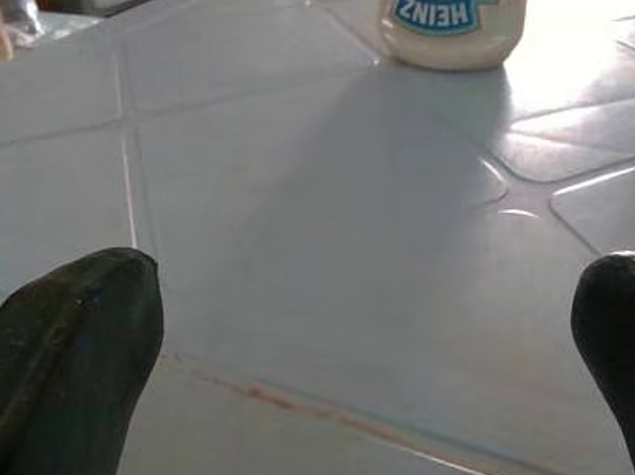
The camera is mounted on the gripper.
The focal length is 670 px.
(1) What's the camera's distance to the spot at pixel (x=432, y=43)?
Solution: 27.0 cm
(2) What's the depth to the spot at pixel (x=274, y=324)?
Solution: 15.2 cm
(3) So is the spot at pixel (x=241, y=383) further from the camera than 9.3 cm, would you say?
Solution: yes
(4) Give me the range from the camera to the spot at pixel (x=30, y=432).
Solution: 6.1 cm
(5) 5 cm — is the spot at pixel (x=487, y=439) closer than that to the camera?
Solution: no
